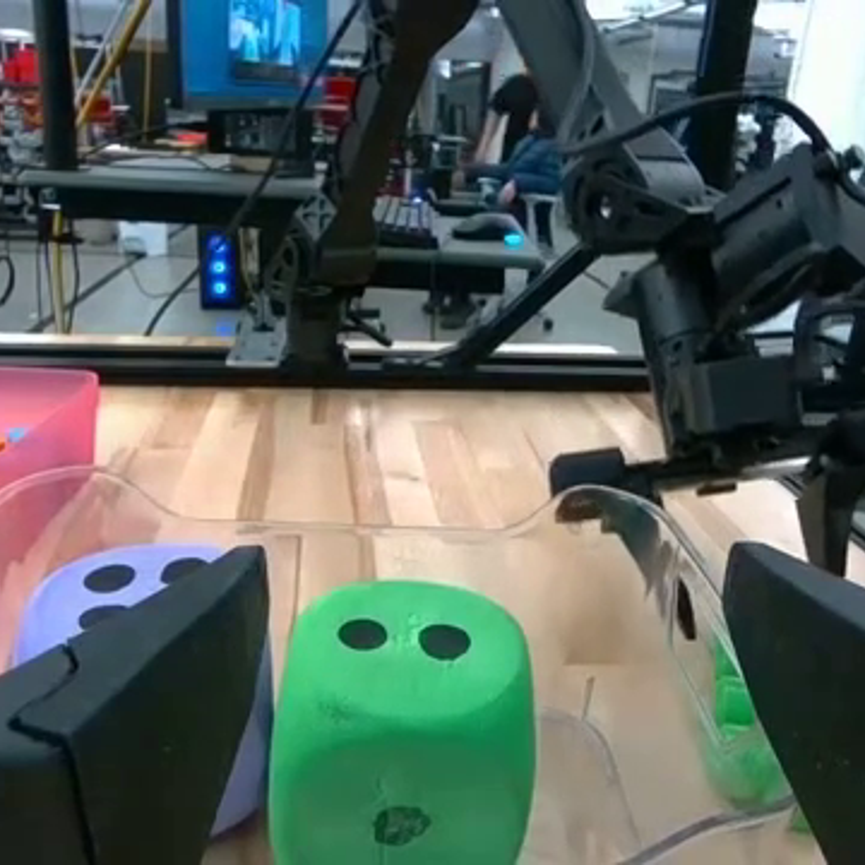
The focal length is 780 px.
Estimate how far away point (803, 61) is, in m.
3.751
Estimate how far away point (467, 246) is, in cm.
123.8
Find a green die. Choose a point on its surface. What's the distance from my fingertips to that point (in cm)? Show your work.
Where the fingertips would meet: pixel (507, 577), depth ≈ 11.0 cm
Green die: pixel (404, 729), depth ≈ 22.0 cm
Ahead = object depth - fingertip depth = 22.0 - 11.0 = 11.0 cm
Right of the fingertips ≈ -1.9 cm
Down from the fingertips ≈ 6.3 cm
Total distance = √(ahead² + right² + down²) = √(11.0² + (-1.9)² + 6.3²) = 12.8 cm
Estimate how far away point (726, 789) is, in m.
0.314
